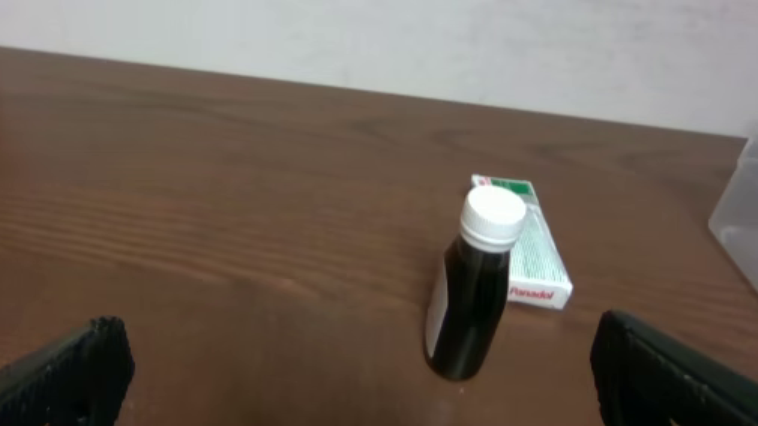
<question>Horizontally speaking, is the bottle right of the tool tip?
A. No
B. Yes</question>
<answer>B</answer>
<question>After going 300 millimeters forward, am I still short of the bottle?
A. No
B. Yes</question>
<answer>A</answer>
